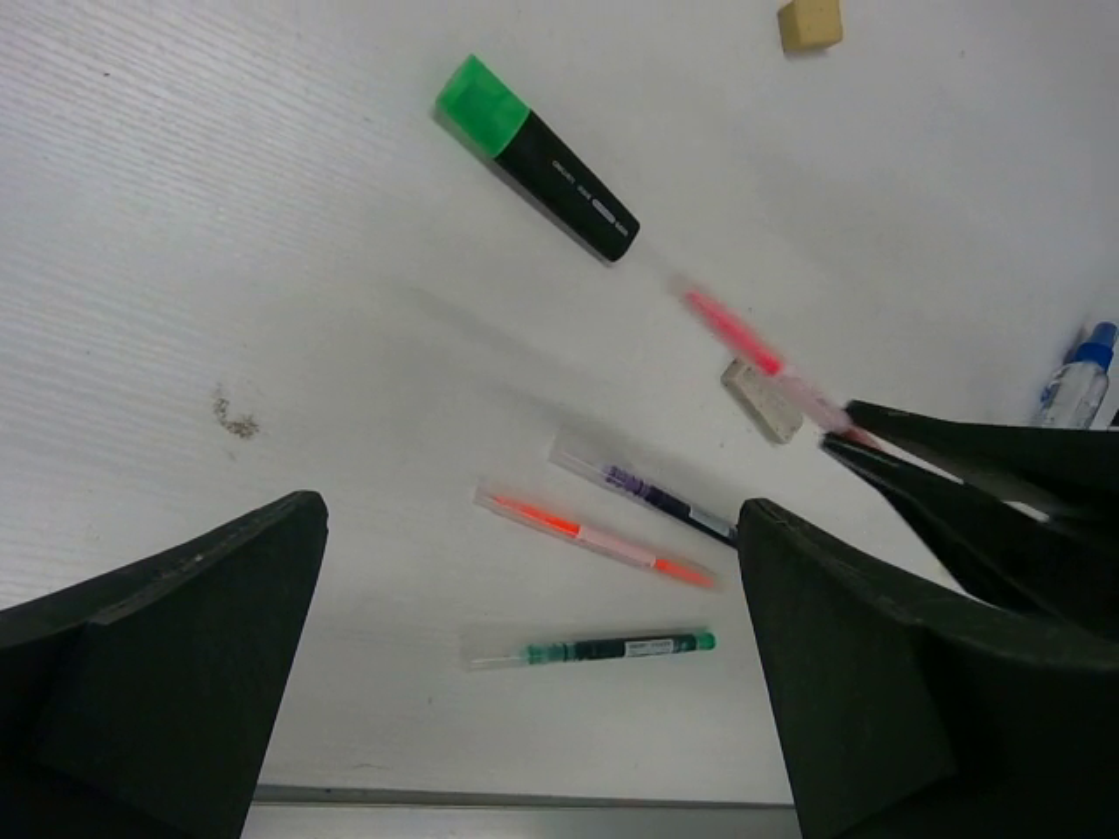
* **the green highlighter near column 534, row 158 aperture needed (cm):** 2.5
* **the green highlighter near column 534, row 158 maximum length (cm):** 10.2
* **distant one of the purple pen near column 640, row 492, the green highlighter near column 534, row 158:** purple pen
